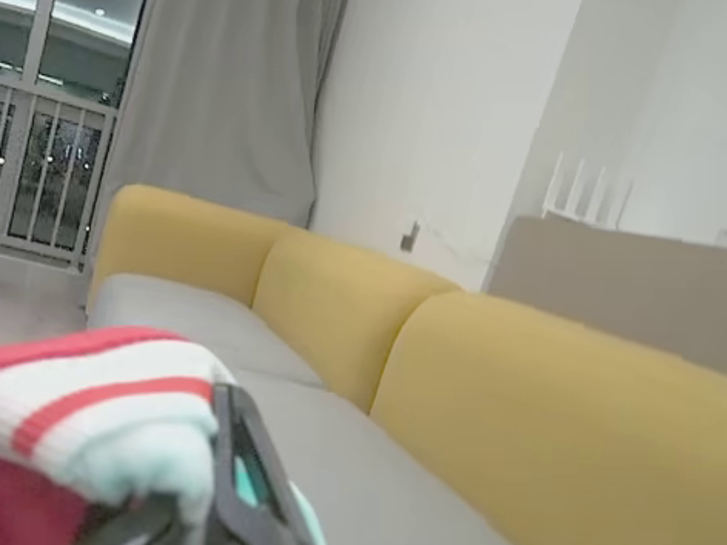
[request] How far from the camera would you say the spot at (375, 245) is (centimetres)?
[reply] 299.2 cm.
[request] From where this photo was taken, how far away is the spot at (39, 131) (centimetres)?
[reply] 380.4 cm.
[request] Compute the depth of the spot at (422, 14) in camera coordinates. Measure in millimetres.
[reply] 3204 mm.
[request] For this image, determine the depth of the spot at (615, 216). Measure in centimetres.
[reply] 235.8 cm.
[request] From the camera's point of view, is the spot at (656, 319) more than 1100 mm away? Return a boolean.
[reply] True
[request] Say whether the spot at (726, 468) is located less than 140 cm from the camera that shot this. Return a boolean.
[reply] True
